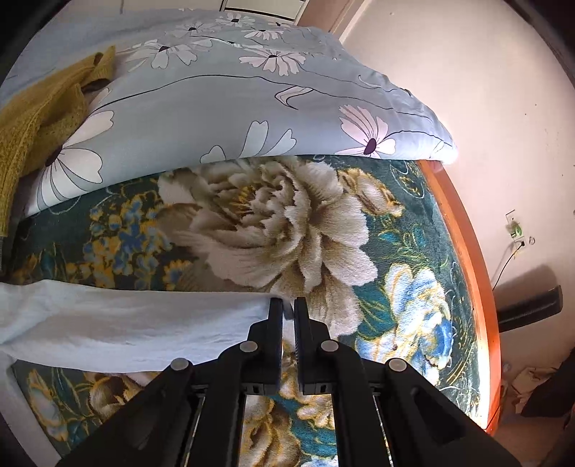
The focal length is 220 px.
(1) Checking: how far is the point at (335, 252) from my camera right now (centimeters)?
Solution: 25.9 cm.
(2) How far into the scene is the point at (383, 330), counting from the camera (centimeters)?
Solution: 24.1 cm.
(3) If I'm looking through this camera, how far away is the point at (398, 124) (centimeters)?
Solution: 33.3 cm.
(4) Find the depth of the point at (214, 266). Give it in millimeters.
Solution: 206 mm.
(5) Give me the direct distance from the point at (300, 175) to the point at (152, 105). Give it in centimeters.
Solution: 21.9 cm.
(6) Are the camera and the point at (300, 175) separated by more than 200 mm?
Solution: Yes.
